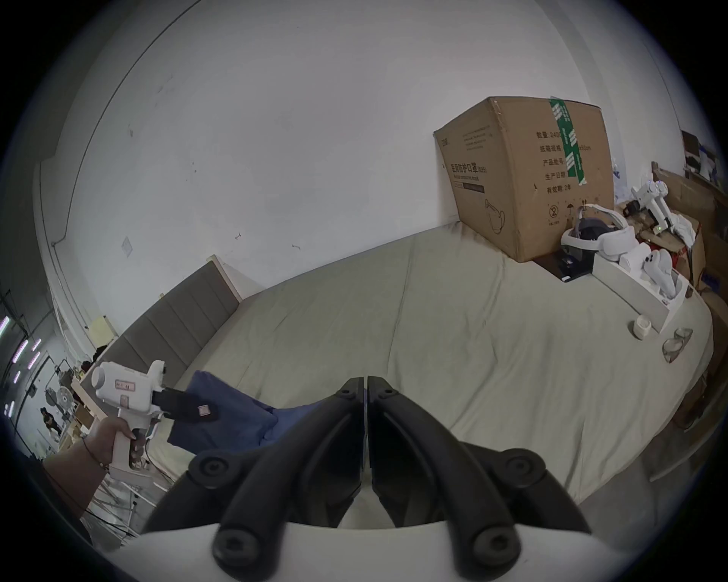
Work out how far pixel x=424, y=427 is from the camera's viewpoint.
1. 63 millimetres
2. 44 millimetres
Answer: 1. 63 millimetres
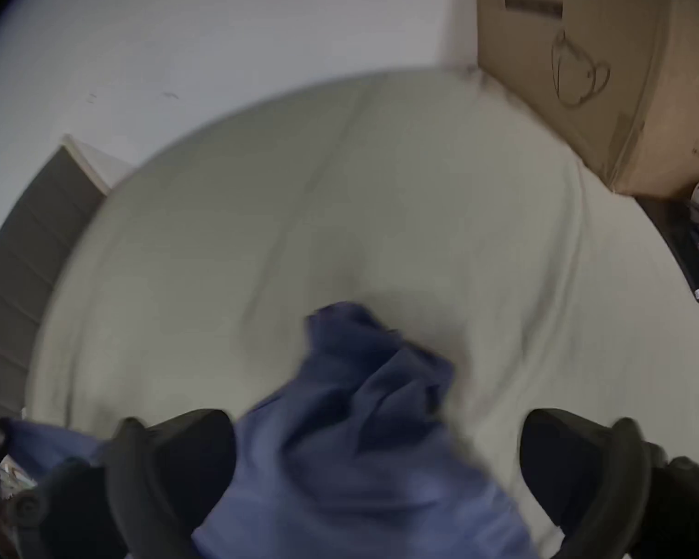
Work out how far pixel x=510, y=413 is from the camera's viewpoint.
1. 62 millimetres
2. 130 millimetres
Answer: 2. 130 millimetres
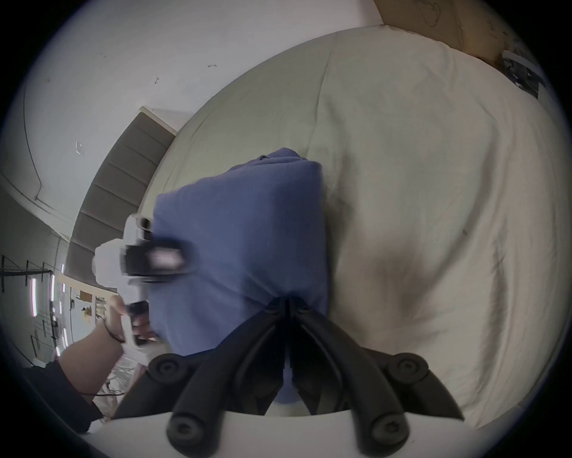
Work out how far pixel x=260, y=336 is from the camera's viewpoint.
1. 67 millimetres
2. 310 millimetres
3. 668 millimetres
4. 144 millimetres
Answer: 1. 67 millimetres
